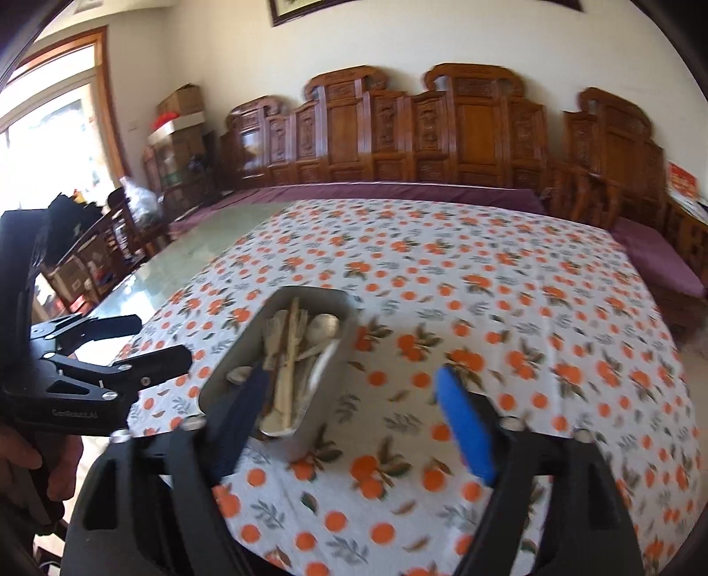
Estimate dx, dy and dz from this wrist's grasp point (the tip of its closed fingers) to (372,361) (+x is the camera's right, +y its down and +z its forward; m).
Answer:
(0.023, 0.038, 0.192)

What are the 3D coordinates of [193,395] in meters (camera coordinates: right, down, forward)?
(-0.215, 0.129, 0.305)

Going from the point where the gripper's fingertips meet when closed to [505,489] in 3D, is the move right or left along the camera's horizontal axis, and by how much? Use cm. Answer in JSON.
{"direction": "right", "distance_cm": 3.7}

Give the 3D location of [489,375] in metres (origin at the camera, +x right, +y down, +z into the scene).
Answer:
(0.157, 0.087, 0.277)

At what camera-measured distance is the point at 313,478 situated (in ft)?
0.709

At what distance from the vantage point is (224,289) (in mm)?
500

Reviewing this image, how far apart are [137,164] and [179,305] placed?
6.493 feet

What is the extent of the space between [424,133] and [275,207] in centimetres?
85.7

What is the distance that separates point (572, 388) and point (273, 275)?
521 mm

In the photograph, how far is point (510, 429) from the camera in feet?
0.229

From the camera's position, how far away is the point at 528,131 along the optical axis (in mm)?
912

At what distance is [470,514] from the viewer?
0.164m

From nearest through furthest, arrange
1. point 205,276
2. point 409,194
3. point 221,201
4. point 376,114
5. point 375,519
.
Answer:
1. point 375,519
2. point 205,276
3. point 409,194
4. point 376,114
5. point 221,201

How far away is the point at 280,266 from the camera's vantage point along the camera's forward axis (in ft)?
1.742

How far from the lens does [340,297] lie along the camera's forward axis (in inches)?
13.87

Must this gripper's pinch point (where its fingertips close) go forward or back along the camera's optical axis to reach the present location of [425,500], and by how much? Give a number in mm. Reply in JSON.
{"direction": "forward", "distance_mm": 56}

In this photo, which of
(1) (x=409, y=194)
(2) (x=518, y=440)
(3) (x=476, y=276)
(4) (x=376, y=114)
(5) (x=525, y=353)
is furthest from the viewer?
(4) (x=376, y=114)

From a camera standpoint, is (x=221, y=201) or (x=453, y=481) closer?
(x=453, y=481)

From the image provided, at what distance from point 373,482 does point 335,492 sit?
3.6cm

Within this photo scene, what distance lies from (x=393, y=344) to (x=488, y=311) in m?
0.149

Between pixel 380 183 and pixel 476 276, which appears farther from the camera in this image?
pixel 380 183

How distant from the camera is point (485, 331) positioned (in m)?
0.328

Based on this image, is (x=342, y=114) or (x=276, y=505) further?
(x=342, y=114)

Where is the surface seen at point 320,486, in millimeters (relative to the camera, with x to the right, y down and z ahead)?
(-30, 174, 210)

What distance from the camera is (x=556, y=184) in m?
0.761

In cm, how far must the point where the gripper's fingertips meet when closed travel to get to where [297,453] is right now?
15.3

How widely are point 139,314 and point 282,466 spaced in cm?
51.0
